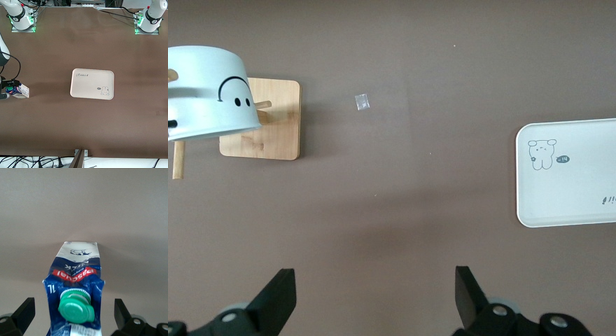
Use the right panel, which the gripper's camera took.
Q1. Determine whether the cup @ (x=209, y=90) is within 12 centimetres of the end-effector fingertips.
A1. No.

